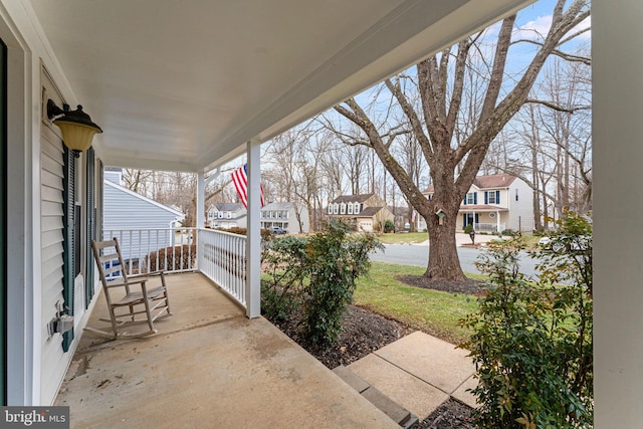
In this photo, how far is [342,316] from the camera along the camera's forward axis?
10.1 ft

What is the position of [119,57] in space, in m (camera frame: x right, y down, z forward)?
(-1.56, -1.20, 2.11)

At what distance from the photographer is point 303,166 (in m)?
11.6

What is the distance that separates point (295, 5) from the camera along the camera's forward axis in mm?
1538

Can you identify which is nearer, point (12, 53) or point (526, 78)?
point (12, 53)

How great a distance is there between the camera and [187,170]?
611cm

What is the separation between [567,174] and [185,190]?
53.2 ft

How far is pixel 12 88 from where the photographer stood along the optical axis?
1459 mm

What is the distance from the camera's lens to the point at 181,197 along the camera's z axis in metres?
15.8

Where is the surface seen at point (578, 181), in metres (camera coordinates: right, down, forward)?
(3.19, -0.41, 3.41)

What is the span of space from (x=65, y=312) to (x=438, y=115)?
22.2 feet

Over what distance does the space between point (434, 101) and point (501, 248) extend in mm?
5094

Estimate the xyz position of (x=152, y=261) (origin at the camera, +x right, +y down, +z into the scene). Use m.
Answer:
(-4.10, 1.14, 6.65)

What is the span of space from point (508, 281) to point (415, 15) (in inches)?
60.8

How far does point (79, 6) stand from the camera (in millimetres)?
1583

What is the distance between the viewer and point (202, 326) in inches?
129

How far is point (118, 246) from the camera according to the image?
3.67 metres

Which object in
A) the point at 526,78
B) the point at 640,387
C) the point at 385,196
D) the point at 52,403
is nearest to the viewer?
the point at 640,387

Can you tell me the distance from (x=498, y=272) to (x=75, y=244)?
370 cm

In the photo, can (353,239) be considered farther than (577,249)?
Yes

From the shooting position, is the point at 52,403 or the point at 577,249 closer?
the point at 577,249

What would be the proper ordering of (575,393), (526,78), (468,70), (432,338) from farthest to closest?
1. (468,70)
2. (526,78)
3. (432,338)
4. (575,393)

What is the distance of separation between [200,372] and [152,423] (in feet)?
1.85
